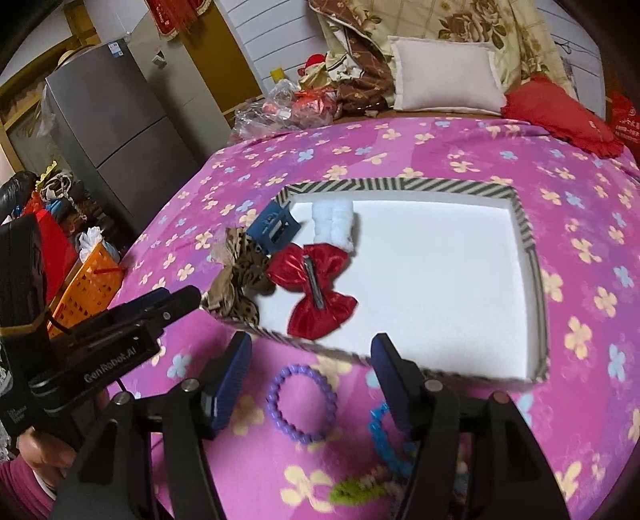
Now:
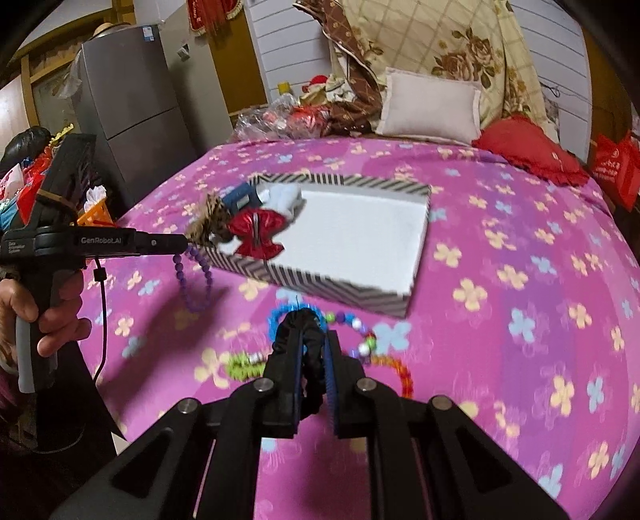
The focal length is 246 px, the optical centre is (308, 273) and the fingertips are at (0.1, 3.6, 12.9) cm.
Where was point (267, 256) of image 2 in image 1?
[338, 320]
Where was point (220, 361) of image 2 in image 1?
[312, 481]
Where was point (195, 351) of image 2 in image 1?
[271, 463]
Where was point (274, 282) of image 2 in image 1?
[360, 363]
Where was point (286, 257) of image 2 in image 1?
[364, 317]
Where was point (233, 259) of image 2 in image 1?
[296, 342]
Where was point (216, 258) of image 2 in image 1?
[265, 334]
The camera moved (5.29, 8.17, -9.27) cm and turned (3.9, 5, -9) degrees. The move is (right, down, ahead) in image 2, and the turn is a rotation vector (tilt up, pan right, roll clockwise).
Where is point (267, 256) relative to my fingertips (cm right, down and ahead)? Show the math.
Match in image 1: (338, 320)
Lens distortion: small
Corrected for the turn = (338, 320) rotated by (-3.9, -5, 9) degrees = (308, 340)
Parallax in y = 340 − 256 = 84 px
Pixels from centre = 340 − 273 = 67 px
Depth = (focal length × move down − pixels from centre × move ahead) ÷ parallax = (246 × 8.17 − 67 × (-9.27)) ÷ 84 = (2009.82 − (-621.09)) ÷ 84 = 2630.91 ÷ 84 = 31.3 cm
Right of the camera ≈ -5.4 cm
Down from the camera ≈ -2.2 cm
From the fingertips = (right, down, depth) − fingertips = (-5.4, -2.2, 31.3) − (0.1, 3.6, 12.9) = (-5.5, -5.8, 18.4) cm
If I closed now, would that point be between the fingertips? no
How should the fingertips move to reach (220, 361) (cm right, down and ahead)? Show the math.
Match in image 1: (312, 481)
Lens distortion: too large to triangulate
Depth ≈ 22.1 cm
Right of the camera ≈ -8.8 cm
Down from the camera ≈ 8.6 cm
From the fingertips = (right, down, depth) − fingertips = (-8.8, 8.6, 22.1) − (0.1, 3.6, 12.9) = (-8.9, 5.0, 9.2) cm
If I closed now, would that point be between the fingertips? no
